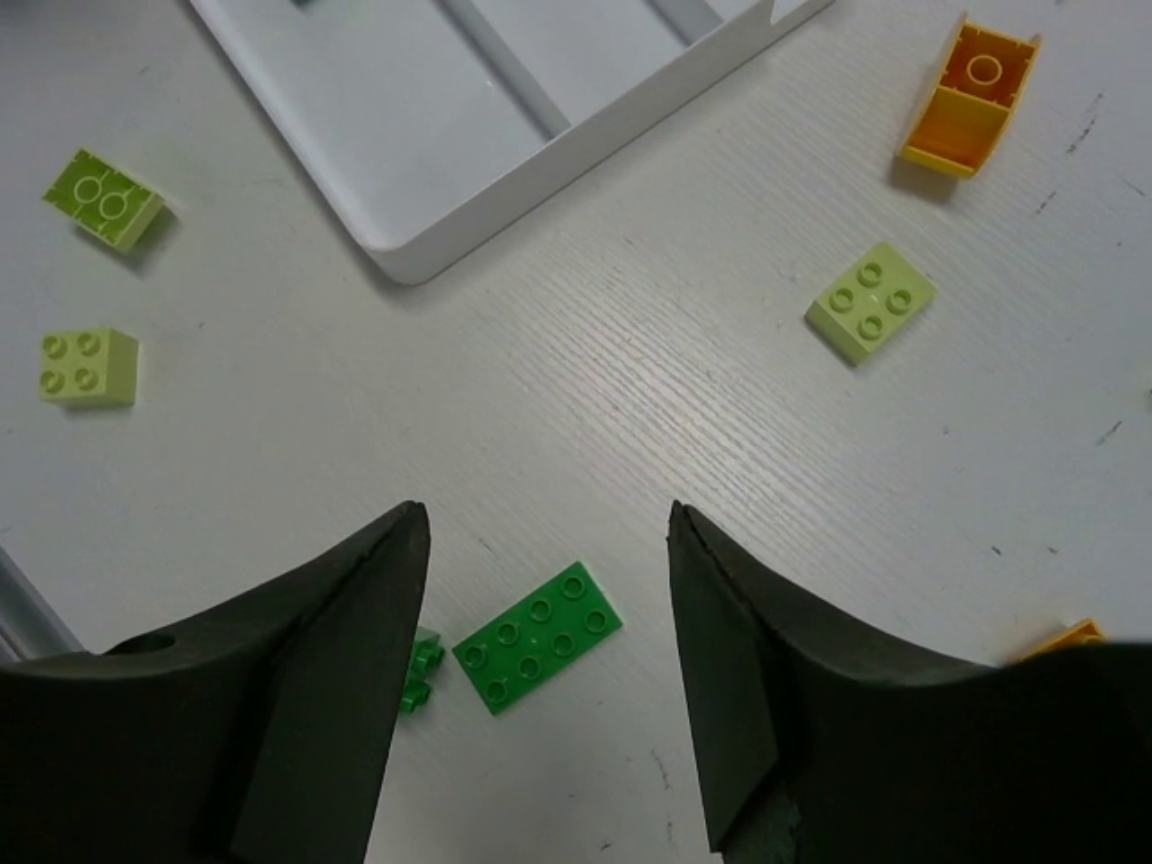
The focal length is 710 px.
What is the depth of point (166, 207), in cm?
34.1
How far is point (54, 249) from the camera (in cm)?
34.2
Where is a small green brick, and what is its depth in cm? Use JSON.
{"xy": [882, 288], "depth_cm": 28.6}
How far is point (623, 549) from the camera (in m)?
0.295
